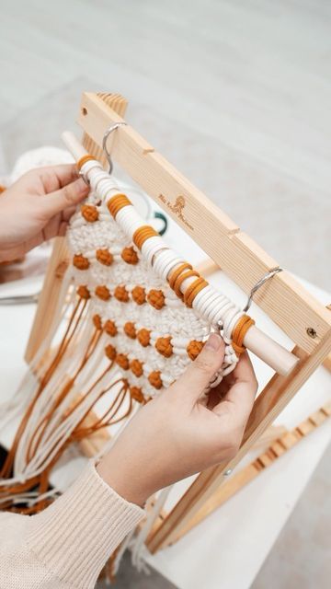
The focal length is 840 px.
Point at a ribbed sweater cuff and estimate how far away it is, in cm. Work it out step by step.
Location: (82, 529)
Edge pixels: (50, 571), (112, 490)
Span in the image = sqrt((112 - 50)^2 + (571 - 490)^2) = 102 px
True span: about 8.5 cm
Distance from the camera = focal length * true span / span in the image = 840 * 8.5 / 102 = 70.0 cm
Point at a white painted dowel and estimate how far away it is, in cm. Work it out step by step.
Location: (253, 333)
Edge pixels: (62, 136), (288, 372)
Span in the image = sqrt((288 - 62)^2 + (372 - 136)^2) = 327 px
True span: about 25.5 cm
Distance from the camera = focal length * true span / span in the image = 840 * 25.5 / 327 = 65.5 cm
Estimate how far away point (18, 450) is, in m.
0.961
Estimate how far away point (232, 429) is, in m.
0.671
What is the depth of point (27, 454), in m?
0.971
